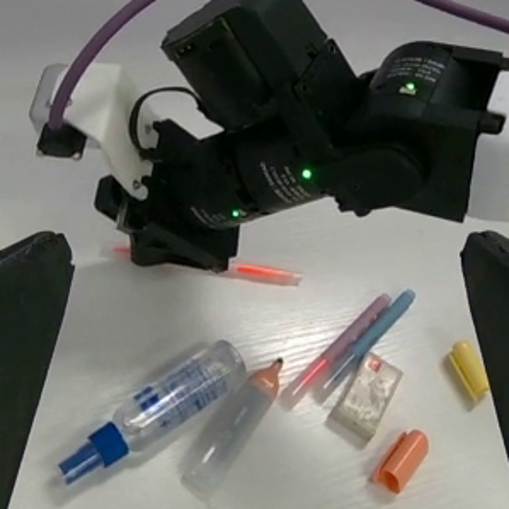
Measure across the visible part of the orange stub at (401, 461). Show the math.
Real size ~ 4.5 cm
Edges: (383, 489), (422, 430)
Size in the image = sqrt((422 - 383)**2 + (489 - 430)**2) = 71 px
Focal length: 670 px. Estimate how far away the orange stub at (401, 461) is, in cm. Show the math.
Depth = focal length * real size / size in the image = 670 * 4.5 / 71 = 42.5 cm
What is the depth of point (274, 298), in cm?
50.3
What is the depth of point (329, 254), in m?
0.541
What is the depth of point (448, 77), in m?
0.312
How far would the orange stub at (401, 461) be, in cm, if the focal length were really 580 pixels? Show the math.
Depth = focal length * real size / size in the image = 580 * 4.5 / 71 = 36.8 cm
